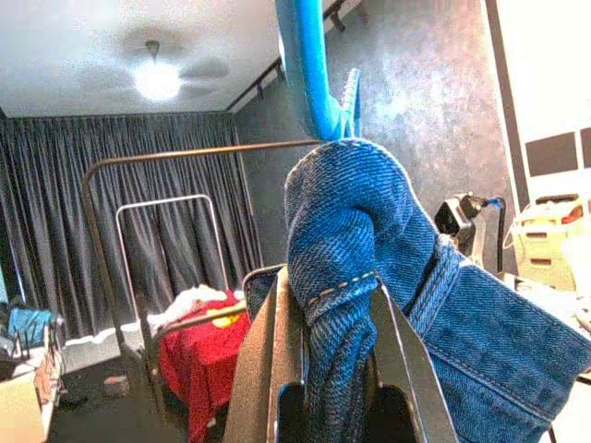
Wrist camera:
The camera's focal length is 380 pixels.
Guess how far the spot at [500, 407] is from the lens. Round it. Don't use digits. eleven centimetres
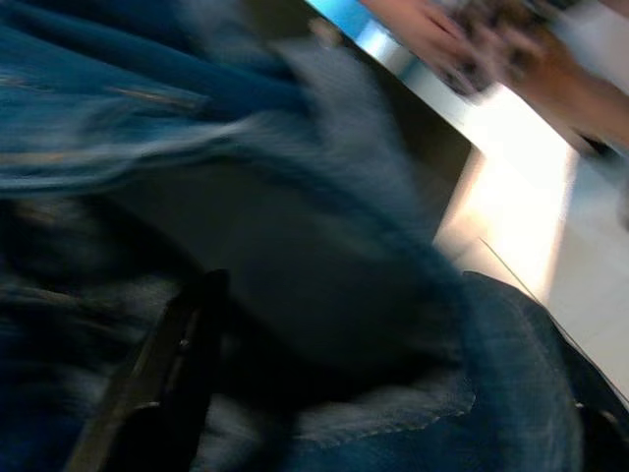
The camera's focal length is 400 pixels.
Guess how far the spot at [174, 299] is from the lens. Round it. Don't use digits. nine centimetres
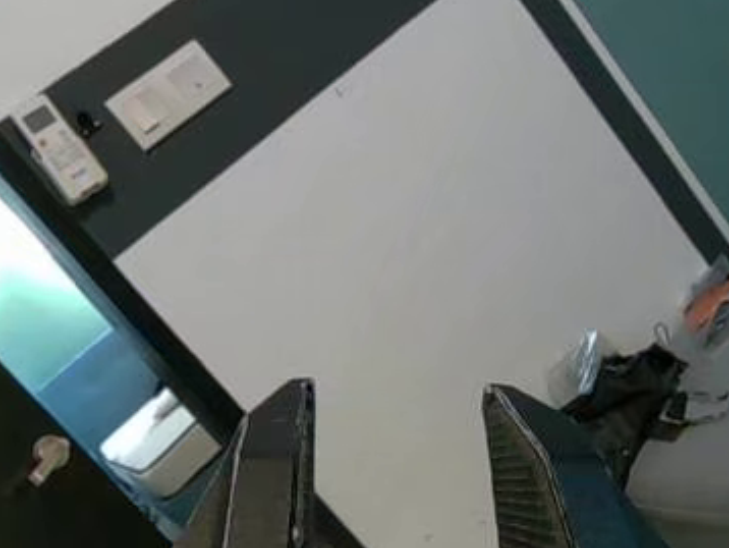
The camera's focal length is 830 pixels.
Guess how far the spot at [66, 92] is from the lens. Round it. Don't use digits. ninety-nine centimetres
